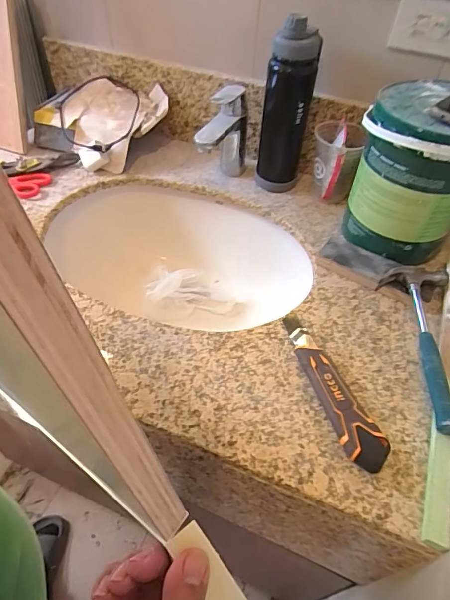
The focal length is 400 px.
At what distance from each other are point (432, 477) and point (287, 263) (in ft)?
1.678

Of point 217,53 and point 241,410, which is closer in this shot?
point 241,410

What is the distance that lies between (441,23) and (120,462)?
0.708 m

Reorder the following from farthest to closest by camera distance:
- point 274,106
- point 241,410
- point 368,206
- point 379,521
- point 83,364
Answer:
point 274,106, point 368,206, point 241,410, point 379,521, point 83,364

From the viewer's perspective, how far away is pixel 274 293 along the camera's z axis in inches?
33.97

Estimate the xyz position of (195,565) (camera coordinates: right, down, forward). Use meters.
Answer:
(-0.017, 0.153, 0.231)

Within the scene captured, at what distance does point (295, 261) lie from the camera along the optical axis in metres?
0.847

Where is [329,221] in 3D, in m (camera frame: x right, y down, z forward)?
(0.185, -0.139, 0.708)

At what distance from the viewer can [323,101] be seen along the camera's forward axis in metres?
0.689

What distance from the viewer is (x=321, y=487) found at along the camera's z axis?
0.418m

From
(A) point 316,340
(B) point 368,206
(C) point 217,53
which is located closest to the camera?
(A) point 316,340

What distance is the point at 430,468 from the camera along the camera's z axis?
429mm

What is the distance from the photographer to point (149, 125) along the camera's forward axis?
779 millimetres

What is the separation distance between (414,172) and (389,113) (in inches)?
3.29

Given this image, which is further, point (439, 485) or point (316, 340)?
point (316, 340)

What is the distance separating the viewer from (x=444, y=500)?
0.402m

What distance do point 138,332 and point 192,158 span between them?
446 millimetres

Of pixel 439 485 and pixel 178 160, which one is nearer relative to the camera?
pixel 439 485

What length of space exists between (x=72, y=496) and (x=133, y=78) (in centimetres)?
113.4

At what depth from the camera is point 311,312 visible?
0.572 m

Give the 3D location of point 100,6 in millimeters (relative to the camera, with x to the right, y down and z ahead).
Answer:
(-233, -551, 752)

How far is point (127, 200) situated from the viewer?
0.810 m

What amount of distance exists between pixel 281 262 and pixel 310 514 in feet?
1.688
